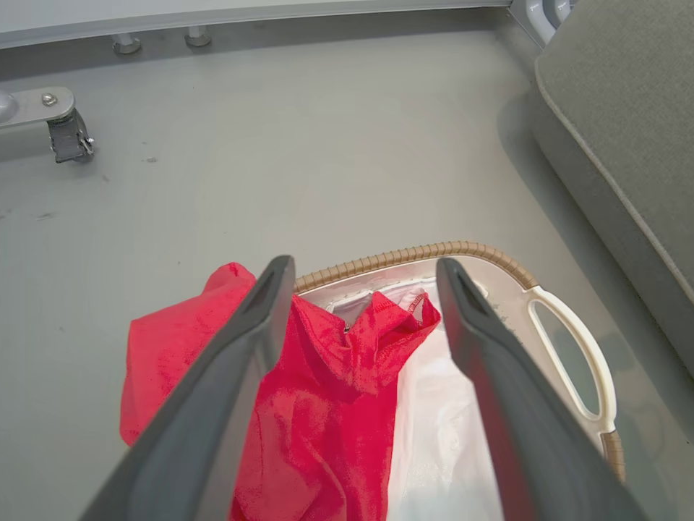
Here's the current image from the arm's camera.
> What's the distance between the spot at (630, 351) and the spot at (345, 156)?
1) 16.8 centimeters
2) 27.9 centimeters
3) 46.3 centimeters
3
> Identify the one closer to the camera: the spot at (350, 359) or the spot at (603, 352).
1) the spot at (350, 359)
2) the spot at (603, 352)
1
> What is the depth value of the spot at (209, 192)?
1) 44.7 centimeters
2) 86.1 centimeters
1
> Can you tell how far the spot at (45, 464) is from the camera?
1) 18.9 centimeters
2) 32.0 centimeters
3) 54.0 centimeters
2
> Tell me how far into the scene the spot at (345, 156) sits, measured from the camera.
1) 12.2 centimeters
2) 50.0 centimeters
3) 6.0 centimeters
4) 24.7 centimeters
2
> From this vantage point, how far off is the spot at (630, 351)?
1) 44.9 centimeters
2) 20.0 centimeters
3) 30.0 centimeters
1
